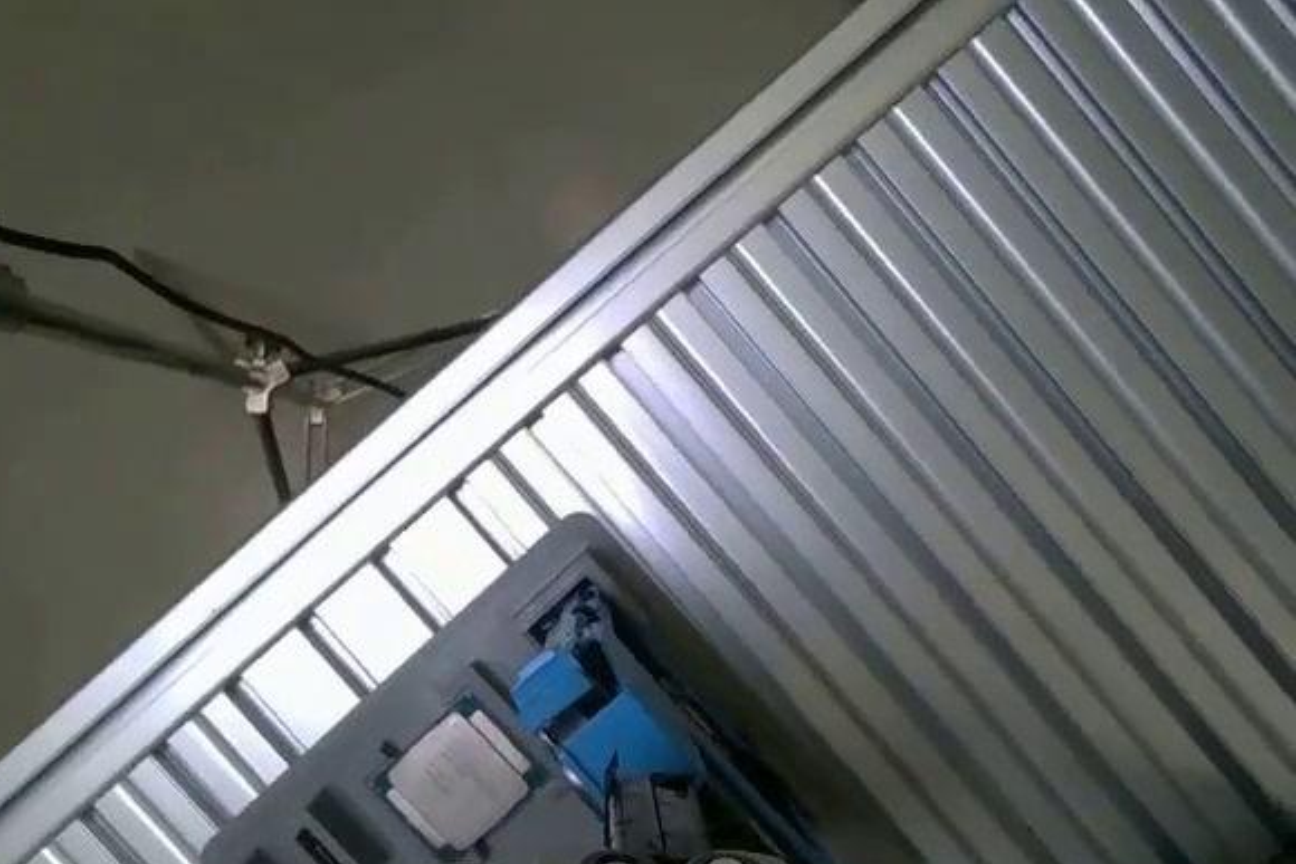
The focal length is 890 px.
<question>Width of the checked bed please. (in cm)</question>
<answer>no checked bed visible</answer>
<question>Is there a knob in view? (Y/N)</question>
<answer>N</answer>
<question>Is there a small square silver chip in view? (Y/N)</question>
<answer>Y</answer>
